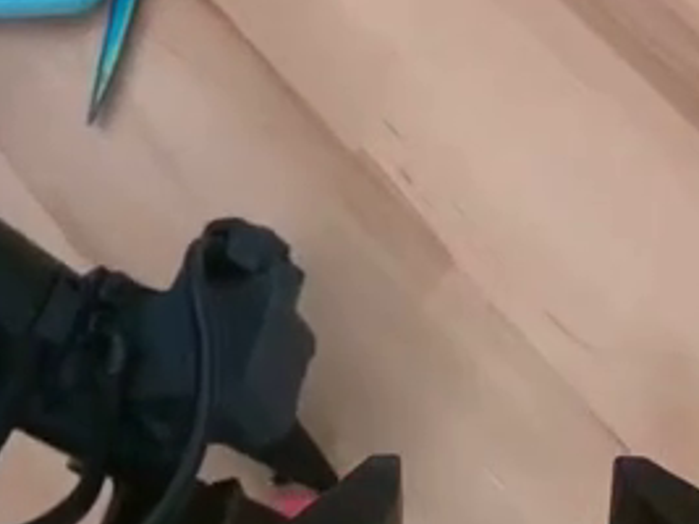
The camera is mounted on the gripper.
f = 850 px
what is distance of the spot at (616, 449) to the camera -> Approximately 0.334 metres
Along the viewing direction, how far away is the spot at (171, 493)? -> Approximately 0.264 metres
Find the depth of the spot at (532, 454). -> Approximately 0.347 metres
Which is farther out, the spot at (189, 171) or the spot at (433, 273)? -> The spot at (189, 171)
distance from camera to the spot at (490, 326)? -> Approximately 0.363 metres
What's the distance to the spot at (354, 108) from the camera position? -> Approximately 0.406 metres
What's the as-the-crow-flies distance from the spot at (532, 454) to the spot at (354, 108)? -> Approximately 0.178 metres
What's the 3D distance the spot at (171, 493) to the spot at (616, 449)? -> Approximately 0.178 metres
